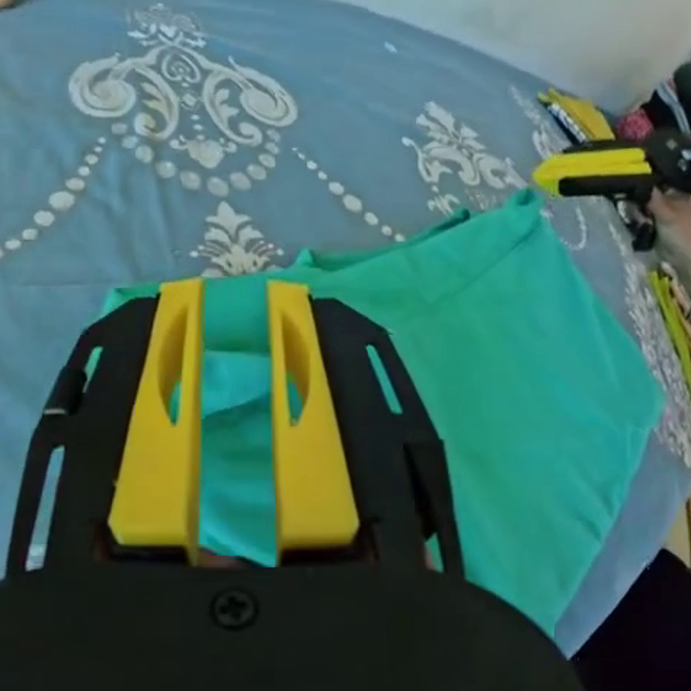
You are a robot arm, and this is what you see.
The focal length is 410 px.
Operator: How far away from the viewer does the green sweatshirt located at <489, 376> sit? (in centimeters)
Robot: 37.4 cm or so.
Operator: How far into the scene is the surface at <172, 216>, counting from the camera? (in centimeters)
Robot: Approximately 31.1 cm.
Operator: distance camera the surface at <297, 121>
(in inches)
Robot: Roughly 17.0 in from the viewpoint.
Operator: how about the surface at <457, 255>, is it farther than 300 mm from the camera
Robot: Yes
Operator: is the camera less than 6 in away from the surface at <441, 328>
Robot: No
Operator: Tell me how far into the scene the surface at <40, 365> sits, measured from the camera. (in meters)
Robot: About 0.220 m from the camera.
